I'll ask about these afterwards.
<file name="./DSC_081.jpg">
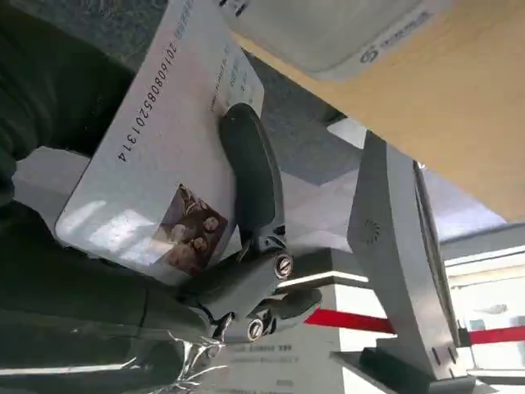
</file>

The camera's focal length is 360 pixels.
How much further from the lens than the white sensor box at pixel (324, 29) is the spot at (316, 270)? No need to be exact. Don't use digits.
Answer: Eleven feet
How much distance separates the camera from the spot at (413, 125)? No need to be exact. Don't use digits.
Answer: One foot
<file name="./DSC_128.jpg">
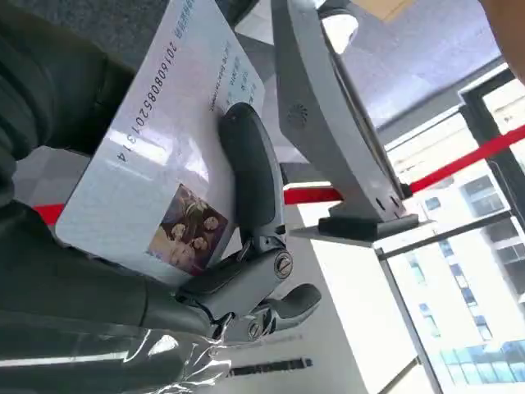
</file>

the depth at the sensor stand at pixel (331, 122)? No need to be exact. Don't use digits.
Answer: Four feet
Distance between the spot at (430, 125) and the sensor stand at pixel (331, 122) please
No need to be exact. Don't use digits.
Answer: Nine feet
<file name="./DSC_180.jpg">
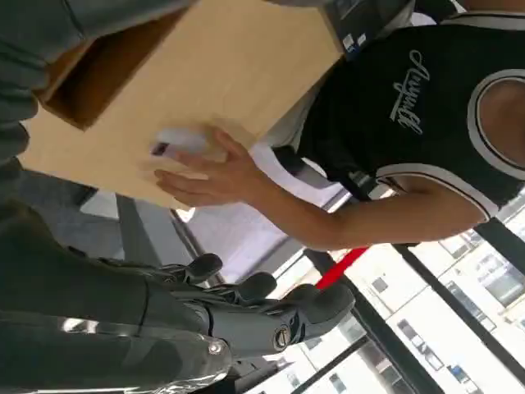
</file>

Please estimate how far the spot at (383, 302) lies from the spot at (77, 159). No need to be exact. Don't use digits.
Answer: Eleven feet
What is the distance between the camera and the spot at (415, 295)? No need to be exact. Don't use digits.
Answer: Eleven feet
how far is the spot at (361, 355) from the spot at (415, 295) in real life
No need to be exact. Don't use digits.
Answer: Three feet
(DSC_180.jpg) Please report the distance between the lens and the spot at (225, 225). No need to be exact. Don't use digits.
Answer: Nine feet
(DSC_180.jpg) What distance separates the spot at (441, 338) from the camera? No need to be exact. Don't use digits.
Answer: Ten feet
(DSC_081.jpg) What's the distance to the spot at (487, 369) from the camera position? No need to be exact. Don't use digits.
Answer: Ten feet
